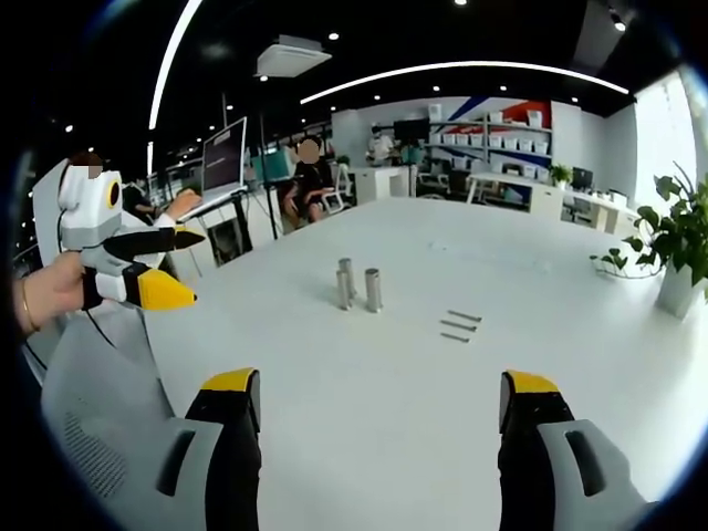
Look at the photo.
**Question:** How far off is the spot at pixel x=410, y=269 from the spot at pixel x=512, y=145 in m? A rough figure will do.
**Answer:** About 5.1 meters.

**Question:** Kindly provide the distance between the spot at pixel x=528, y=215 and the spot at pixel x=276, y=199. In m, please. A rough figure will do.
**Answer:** Close to 2.1 meters.

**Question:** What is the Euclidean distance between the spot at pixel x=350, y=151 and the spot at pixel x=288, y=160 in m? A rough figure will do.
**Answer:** Just about 4.3 meters.

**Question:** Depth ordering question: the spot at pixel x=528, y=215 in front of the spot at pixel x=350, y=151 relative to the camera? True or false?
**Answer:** true

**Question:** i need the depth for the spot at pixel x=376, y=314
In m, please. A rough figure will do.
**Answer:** It's about 0.3 meters away.

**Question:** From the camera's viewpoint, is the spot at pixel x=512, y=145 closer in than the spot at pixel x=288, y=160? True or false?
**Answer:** false

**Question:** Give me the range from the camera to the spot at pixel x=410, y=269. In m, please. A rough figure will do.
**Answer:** Roughly 0.5 meters.

